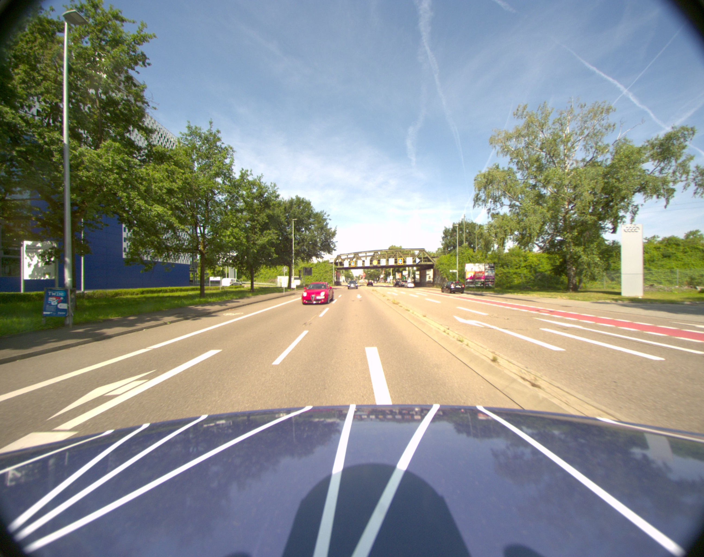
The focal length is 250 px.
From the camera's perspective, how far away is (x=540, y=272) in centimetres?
3675

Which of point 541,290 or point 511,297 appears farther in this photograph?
point 541,290

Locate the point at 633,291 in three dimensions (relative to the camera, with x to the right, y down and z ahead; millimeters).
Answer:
(22309, 801, 19692)

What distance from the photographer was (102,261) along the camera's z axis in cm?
3371

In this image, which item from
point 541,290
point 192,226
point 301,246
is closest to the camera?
point 192,226

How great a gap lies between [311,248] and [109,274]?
93.0ft

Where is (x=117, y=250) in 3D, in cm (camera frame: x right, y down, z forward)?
(-3421, -438, 3584)

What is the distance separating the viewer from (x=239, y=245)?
2345cm

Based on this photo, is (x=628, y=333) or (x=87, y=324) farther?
(x=87, y=324)

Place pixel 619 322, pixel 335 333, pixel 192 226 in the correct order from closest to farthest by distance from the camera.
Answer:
pixel 335 333, pixel 619 322, pixel 192 226

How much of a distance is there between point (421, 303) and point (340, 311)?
6649 millimetres

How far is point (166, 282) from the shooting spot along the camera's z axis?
45148mm

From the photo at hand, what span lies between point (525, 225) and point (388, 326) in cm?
1952

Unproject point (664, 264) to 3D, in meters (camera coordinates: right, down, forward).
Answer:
(37.70, -2.04, 29.96)

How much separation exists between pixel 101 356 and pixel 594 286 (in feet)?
141

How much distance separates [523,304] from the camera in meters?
17.8

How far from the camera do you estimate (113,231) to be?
3528 cm

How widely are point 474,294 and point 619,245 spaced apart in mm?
12438

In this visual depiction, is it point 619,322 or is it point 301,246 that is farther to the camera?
point 301,246

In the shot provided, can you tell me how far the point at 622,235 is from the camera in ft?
64.3

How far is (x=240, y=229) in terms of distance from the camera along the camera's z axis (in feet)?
70.9

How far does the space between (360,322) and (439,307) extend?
266 inches

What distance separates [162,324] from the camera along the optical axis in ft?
31.3
